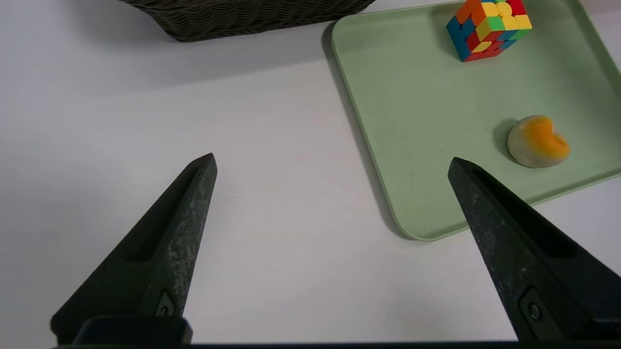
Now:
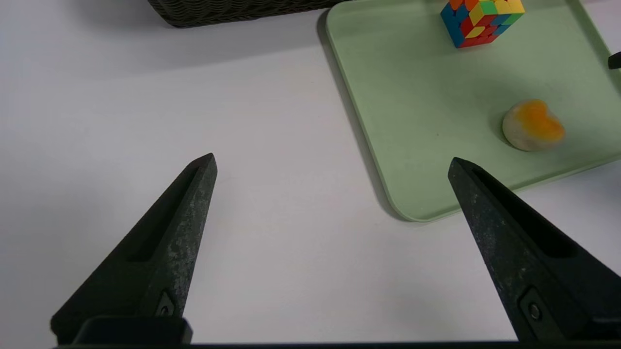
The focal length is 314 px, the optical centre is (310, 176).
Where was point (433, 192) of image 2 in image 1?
[436, 210]
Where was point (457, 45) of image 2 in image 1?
[462, 59]
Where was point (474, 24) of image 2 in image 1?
[481, 39]
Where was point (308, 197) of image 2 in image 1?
[312, 214]
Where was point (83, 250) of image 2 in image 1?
[87, 269]
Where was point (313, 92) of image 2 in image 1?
[317, 107]
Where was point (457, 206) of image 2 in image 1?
[460, 224]
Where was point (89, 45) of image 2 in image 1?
[93, 59]
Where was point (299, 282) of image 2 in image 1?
[302, 301]
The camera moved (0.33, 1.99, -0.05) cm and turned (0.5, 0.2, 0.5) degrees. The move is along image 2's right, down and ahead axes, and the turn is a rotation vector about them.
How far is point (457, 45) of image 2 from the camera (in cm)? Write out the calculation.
Match in image 1: (462, 59)
Lens distortion: small
With the camera's turn undone = (462, 59) rotated by (-0.5, -0.2, -0.5) degrees = (459, 61)
Parallax in y = 61 - 45 = 16 px
Pixels from centre = 61 - 176 = -115 px
Depth = (focal length × move down - pixels from centre × move ahead) / parallax = (314 × 1.99 - (-115) × (-0.05)) / 16 = (624.86 - 5.75) / 16 = 619.11 / 16 = 38.7 cm
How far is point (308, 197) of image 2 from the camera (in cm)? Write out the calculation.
Match in image 1: (312, 214)
Lens distortion: small
With the camera's turn undone = (312, 214) rotated by (-0.5, -0.2, -0.5) degrees = (311, 217)
Parallax in y = 217 - 197 = 20 px
Pixels from centre = 217 - 176 = 41 px
Depth = (focal length × move down - pixels from centre × move ahead) / parallax = (314 × 1.99 - 41 × (-0.05)) / 20 = (624.86 - (-2.05)) / 20 = 626.91 / 20 = 31.3 cm
